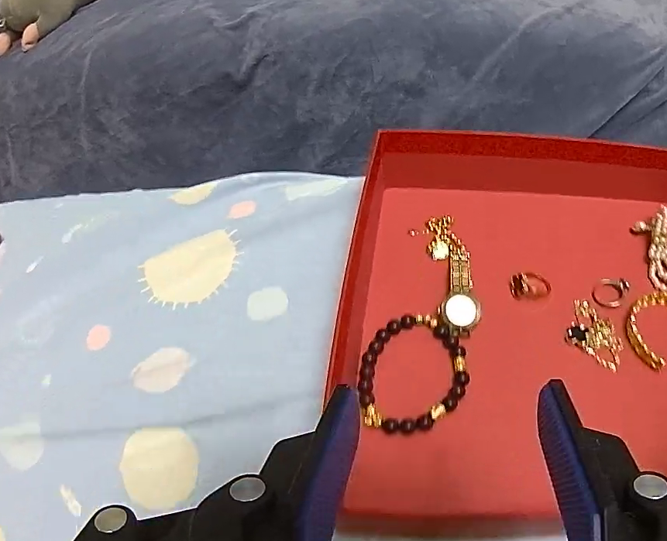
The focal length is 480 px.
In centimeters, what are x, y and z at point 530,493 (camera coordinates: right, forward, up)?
(8.4, 18.7, -10.2)

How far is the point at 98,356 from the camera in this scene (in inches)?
10.56

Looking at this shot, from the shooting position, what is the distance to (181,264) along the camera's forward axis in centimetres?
30.8

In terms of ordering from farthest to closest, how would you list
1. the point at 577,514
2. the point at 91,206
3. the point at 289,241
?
the point at 91,206 > the point at 289,241 > the point at 577,514

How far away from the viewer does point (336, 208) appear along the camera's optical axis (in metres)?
0.329

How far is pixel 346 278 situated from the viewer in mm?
225

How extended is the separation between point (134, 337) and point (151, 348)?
0.055ft

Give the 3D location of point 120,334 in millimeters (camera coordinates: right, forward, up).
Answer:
(-135, 278, -38)

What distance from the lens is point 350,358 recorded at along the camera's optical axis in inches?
8.86

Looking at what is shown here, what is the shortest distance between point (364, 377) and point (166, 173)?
2.367 feet

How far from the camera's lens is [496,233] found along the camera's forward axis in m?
0.297

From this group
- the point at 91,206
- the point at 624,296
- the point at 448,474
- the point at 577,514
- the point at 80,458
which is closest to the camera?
the point at 577,514

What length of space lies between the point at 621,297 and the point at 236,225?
253 millimetres

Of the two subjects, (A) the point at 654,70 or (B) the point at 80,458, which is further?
(A) the point at 654,70

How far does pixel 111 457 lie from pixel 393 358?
162 mm

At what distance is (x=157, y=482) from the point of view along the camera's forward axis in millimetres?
213

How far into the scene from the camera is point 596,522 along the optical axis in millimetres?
62

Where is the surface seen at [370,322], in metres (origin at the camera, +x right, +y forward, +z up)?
(0.020, 0.264, -0.028)

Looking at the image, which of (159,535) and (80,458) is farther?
(80,458)

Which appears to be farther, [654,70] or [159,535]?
[654,70]

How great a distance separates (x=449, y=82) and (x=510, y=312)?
0.521 meters

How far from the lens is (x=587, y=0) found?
0.632 meters

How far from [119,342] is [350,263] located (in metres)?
0.155
